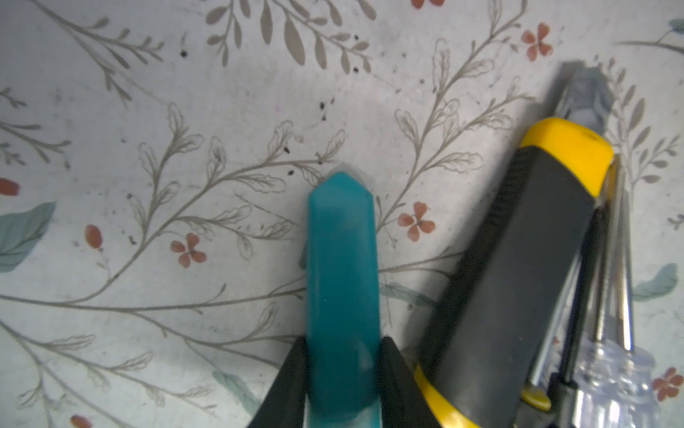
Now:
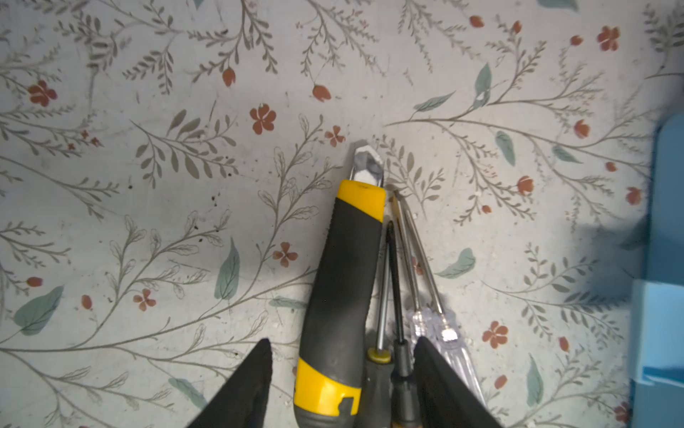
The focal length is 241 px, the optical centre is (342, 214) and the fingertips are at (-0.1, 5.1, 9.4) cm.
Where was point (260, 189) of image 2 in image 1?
[400, 108]
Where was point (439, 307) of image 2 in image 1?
[626, 342]
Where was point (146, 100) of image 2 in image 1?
out of view
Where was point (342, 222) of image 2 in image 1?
[536, 188]
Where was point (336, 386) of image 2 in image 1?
[470, 426]
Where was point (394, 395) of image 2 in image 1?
out of view
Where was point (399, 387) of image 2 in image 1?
out of view
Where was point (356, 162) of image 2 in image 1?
[576, 94]
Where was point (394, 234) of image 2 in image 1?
[603, 223]
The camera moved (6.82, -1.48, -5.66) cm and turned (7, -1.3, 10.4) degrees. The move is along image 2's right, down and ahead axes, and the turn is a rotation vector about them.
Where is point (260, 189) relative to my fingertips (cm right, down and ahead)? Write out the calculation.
In image 1: (400, 108)
Lens distortion: small
With the camera's turn undone = (400, 108) rotated by (-7, 1.3, -10.4) degrees = (386, 132)
Disparity in x = 386 - 260 = 126 px
Pixels from centre = 386 - 342 = 44 px
Depth = (focal length * move right - pixels from centre * move ahead) / disparity = (241 * 6.82 - 44 * (-5.66)) / 126 = (1643.62 - (-249.04)) / 126 = 1892.66 / 126 = 15.0 cm
Right of the camera: about -5.1 cm
Down from the camera: about -1.4 cm
Offset = (right, down, depth) - fingertips = (-5.1, -1.4, 15.0) - (-0.1, 5.1, 9.4) = (-5.0, -6.5, 5.6) cm
Is that point where the fingertips would close? no
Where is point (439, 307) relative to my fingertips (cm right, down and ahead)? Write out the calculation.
In image 1: (626, 342)
Lens distortion: small
With the camera's turn undone = (626, 342) rotated by (-7, 1.3, -10.4) degrees = (682, 326)
Disparity in x = 682 - 439 = 243 px
Pixels from centre = 682 - 342 = 340 px
Depth = (focal length * move right - pixels from centre * move ahead) / disparity = (241 * 6.82 - 340 * (-5.66)) / 243 = (1643.62 - (-1924.4)) / 243 = 3568.02 / 243 = 14.7 cm
Right of the camera: about 5.9 cm
Down from the camera: about 5.4 cm
Offset = (right, down, depth) - fingertips = (5.9, 5.4, 14.7) - (-0.1, 5.1, 9.4) = (6.0, 0.3, 5.3) cm
Is that point where the fingertips would close? no
